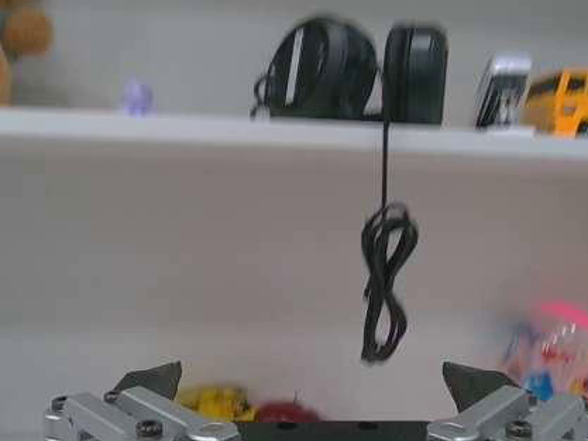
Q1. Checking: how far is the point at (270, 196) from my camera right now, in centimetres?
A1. Around 64.4 centimeters

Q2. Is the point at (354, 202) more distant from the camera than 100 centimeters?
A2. Nope

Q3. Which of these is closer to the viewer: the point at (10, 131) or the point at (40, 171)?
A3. The point at (10, 131)

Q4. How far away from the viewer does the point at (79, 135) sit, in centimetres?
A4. Around 38.8 centimeters

